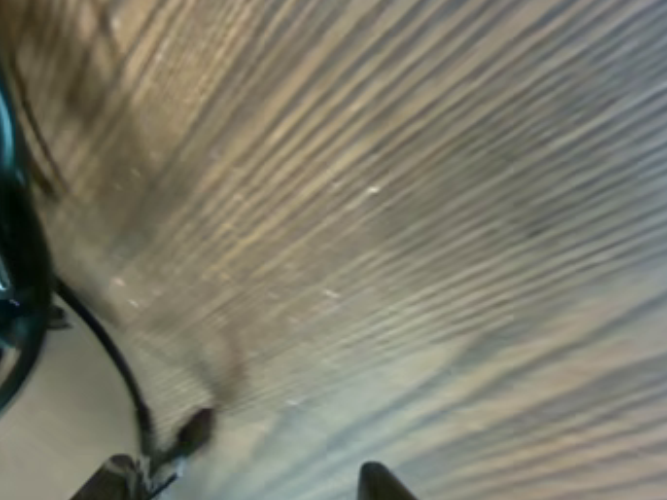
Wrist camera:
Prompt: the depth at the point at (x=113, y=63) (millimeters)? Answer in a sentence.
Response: From the lens, the point at (x=113, y=63) is about 162 mm away.

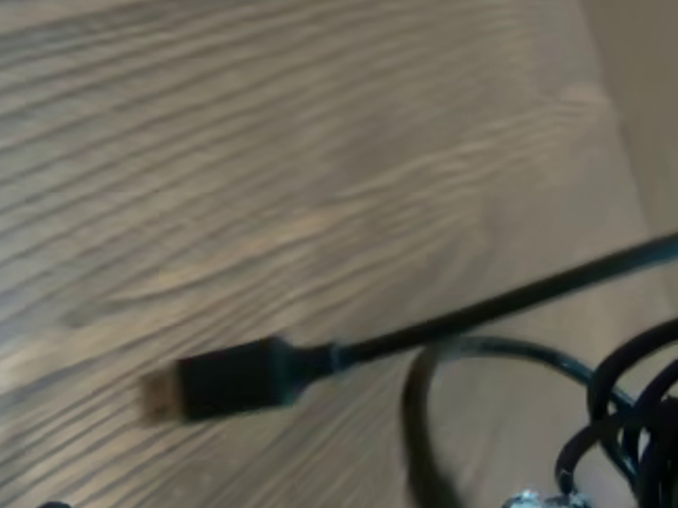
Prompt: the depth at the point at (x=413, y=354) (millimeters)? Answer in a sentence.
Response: From the lens, the point at (x=413, y=354) is about 346 mm away.

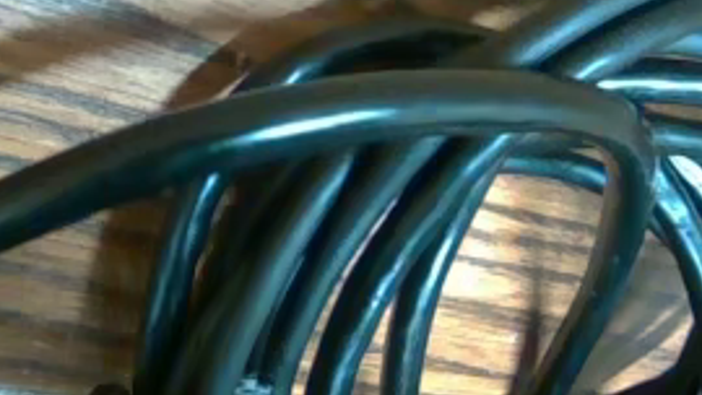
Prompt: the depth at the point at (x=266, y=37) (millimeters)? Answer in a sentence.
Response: From the lens, the point at (x=266, y=37) is about 90 mm away.

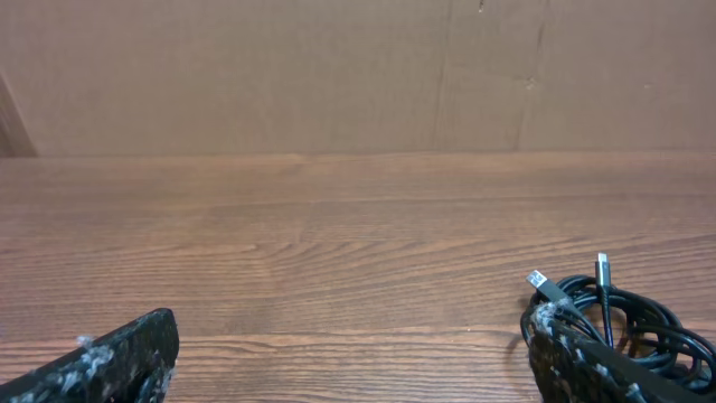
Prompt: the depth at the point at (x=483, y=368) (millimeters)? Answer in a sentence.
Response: From the lens, the point at (x=483, y=368) is about 269 mm away.

